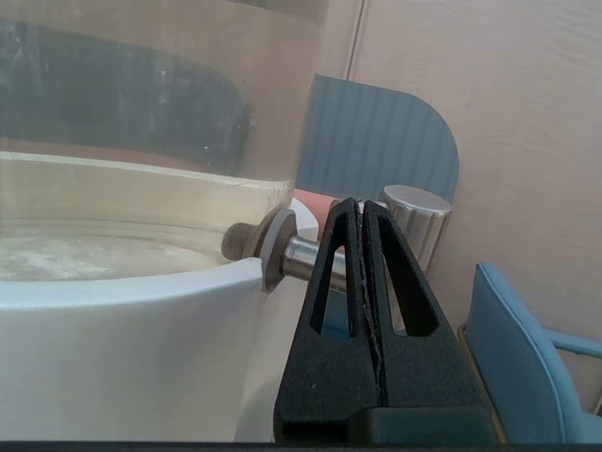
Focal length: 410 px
Input: Depth check: which is nearer the camera, the point at (567, 395) or the point at (538, 66)? Answer in a sentence.
Output: The point at (567, 395) is nearer the lens.
Input: Find the depth of the point at (506, 317). Measure in inches. Answer in a sentence.
Output: That's 28.1 in.
Input: Say whether the point at (459, 169) is located less than 70 in from the camera that shot this. Reply YES or NO.
Output: YES
Input: What's the z-distance of the point at (597, 347) from the camera? Measure in inches. Tell me briefly.
Output: About 38.2 in from the camera.
Input: How much distance separates the camera from the point at (558, 231)? Measure in inches. Tell me briefly.
Output: Around 37.6 in.
Input: Depth of the point at (533, 195) from the viewer? Measure in inches. Tell me briefly.
Output: About 37.5 in.
Input: So how far is the point at (597, 347) from the point at (459, 169)? Measure in inches. Tell me briefly.
Output: roughly 21.9 in
